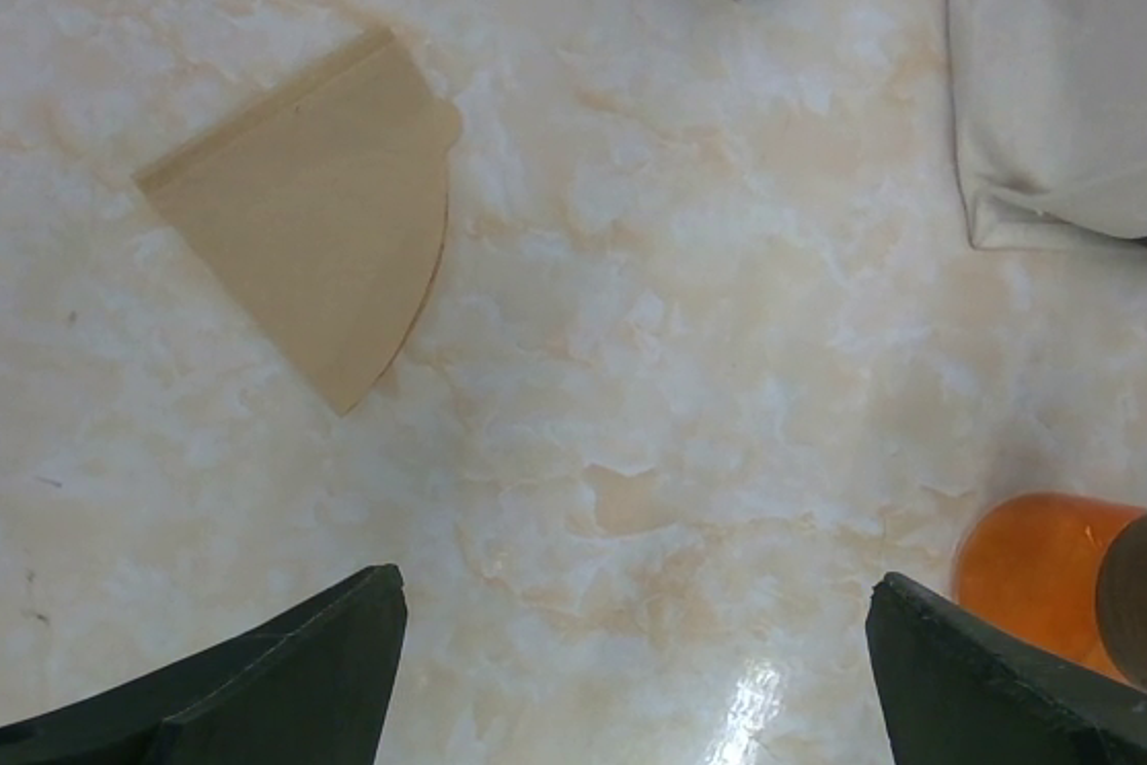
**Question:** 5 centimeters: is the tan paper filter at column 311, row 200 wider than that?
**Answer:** yes

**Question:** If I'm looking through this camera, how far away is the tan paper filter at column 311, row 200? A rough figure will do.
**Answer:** 31 centimeters or so.

